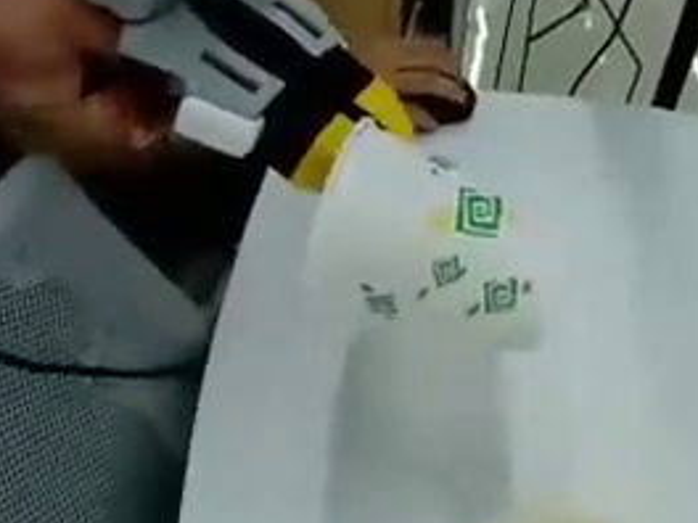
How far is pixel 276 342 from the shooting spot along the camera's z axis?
0.343 metres

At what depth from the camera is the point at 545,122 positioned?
458 millimetres

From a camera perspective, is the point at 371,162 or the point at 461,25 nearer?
the point at 371,162

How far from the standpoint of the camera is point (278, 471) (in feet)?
0.948

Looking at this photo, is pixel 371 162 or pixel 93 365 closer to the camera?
pixel 371 162

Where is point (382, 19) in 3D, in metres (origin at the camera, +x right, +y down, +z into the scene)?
(0.060, -0.805, 1.739)

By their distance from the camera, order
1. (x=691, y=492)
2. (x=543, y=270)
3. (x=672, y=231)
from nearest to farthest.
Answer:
(x=543, y=270) → (x=691, y=492) → (x=672, y=231)

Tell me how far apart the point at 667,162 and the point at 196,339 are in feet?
1.308

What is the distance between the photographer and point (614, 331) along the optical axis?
31.5 centimetres

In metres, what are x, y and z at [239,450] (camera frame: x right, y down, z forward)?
(-0.068, 0.103, 0.300)

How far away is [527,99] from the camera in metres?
0.483

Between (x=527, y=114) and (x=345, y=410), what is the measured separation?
12.32 inches

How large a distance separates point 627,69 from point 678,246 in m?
1.854

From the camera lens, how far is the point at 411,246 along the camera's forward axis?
0.168 metres

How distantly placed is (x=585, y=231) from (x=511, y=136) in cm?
12.0

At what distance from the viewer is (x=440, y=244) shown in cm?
16.8

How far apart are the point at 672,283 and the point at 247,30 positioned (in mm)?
313

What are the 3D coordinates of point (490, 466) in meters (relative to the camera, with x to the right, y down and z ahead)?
(0.072, 0.109, 0.273)

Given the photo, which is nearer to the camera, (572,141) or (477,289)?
(477,289)

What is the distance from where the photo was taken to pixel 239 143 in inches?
7.91

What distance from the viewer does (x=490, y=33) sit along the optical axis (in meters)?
2.039

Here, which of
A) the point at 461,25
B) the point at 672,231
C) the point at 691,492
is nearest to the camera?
the point at 691,492

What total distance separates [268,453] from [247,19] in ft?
0.716
